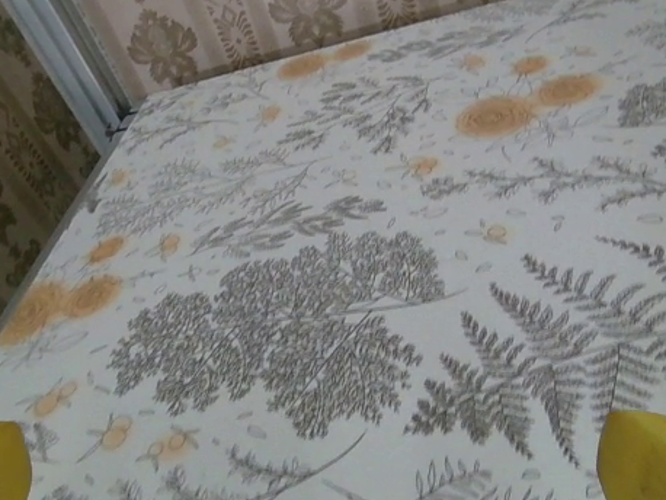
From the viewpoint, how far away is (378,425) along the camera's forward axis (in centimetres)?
20.0

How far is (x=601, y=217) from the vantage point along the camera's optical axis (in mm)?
242

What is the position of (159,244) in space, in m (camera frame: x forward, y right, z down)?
(0.319, -0.100, -0.003)

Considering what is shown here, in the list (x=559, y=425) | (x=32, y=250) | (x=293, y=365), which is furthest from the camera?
(x=32, y=250)

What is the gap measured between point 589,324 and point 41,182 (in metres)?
0.429

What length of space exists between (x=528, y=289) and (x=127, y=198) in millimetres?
263

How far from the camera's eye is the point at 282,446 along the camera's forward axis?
0.670 ft

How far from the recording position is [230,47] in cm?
50.7

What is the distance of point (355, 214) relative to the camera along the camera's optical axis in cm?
28.8

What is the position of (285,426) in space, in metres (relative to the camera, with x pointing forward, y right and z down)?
(0.210, -0.018, 0.065)

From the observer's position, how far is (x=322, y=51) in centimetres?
45.0

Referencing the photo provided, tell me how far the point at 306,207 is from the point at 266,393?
0.377 feet

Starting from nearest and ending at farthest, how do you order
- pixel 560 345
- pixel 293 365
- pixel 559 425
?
pixel 559 425
pixel 560 345
pixel 293 365

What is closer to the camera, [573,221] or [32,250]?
[573,221]

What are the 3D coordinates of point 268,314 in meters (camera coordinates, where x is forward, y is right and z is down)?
(0.254, -0.029, 0.029)

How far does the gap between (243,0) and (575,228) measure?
1.180 feet

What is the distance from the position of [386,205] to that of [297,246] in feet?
0.160

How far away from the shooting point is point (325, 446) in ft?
0.656

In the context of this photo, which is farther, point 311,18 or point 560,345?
point 311,18

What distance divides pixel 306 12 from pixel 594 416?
40.7cm

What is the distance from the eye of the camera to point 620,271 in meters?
0.220

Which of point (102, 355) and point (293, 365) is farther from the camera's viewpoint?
point (102, 355)

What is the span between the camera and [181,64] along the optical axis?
520 millimetres
